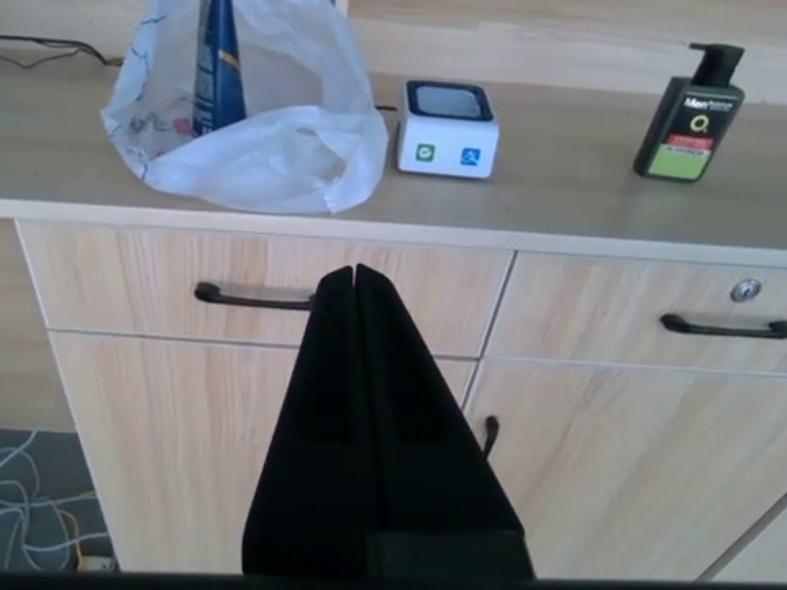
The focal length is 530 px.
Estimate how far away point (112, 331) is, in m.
0.57
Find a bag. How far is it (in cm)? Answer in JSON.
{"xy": [292, 161], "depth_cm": 44.7}
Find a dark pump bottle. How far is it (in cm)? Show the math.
Position in the image: (700, 104)
Edges: (662, 97), (727, 129)
Span in the image = √((727 − 662)² + (129 − 97)²) = 72 px
Actual span ≈ 7.3 cm
Distance = focal length × actual span / span in the image = 530 × 7.3 / 72 = 53.7 cm
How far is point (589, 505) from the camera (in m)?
0.70
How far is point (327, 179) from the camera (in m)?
0.46
